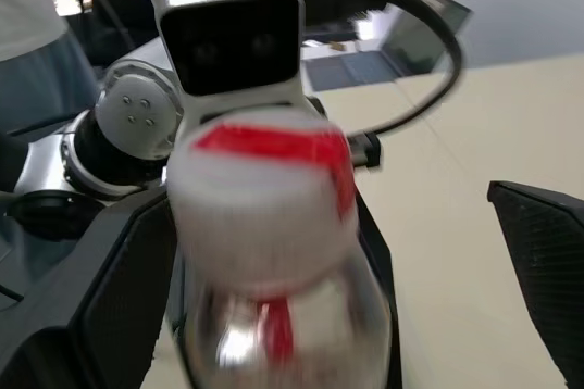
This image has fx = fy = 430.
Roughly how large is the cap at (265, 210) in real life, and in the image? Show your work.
Actual span ≈ 4.1 cm
Edges: (247, 111), (281, 296)
Apparent span = √((281 - 247)² + (296 - 111)²) = 188 px
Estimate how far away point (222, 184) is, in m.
0.082
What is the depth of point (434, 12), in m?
0.148
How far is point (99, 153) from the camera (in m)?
0.269
